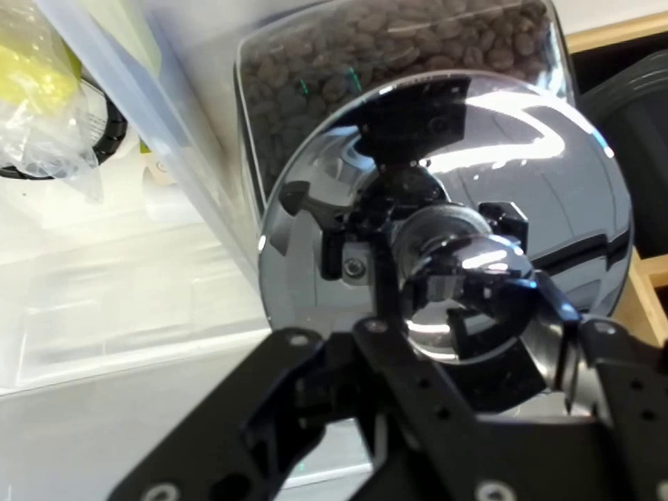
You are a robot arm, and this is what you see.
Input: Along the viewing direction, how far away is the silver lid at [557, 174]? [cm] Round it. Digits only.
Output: 16
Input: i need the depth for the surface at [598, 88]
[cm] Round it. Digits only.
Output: 29
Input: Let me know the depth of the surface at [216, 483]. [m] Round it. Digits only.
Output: 0.08
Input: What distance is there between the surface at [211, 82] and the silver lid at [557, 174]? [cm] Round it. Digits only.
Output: 20
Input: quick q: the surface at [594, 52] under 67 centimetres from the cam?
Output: yes
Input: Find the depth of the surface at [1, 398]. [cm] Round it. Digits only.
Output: 41
